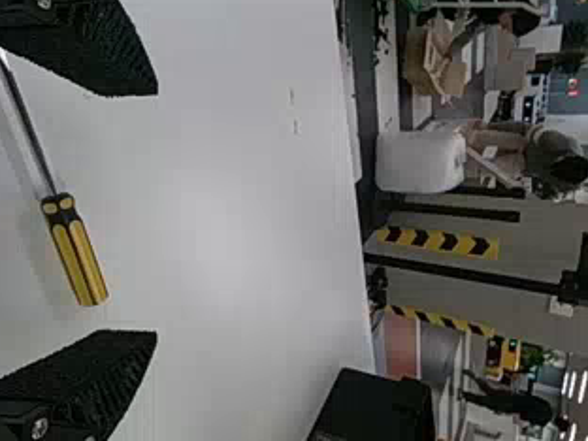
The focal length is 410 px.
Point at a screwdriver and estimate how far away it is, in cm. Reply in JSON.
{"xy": [57, 202], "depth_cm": 25.0}
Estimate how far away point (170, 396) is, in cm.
37.0
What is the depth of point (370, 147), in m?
2.633
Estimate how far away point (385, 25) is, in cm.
263.7
